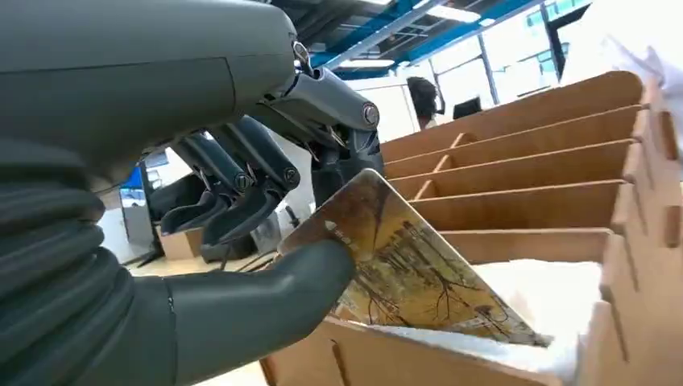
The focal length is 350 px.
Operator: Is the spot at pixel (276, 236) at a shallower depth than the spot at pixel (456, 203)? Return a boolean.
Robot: False
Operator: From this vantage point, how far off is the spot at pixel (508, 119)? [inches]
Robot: 8.3 inches
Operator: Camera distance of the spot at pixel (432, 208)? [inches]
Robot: 7.2 inches
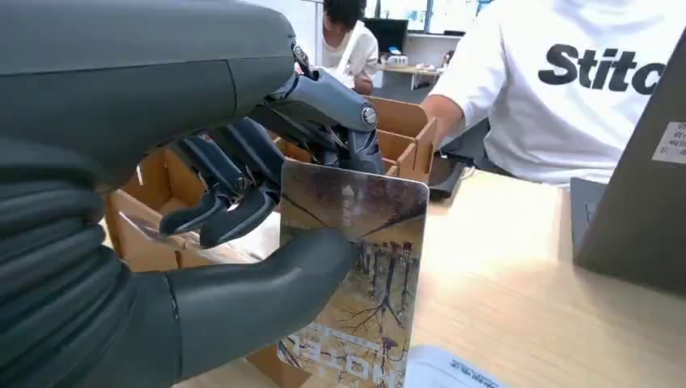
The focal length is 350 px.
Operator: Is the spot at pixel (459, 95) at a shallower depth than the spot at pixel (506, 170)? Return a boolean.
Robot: True
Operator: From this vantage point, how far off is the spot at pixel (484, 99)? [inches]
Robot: 26.9 inches
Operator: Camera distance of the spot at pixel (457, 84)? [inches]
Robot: 26.9 inches
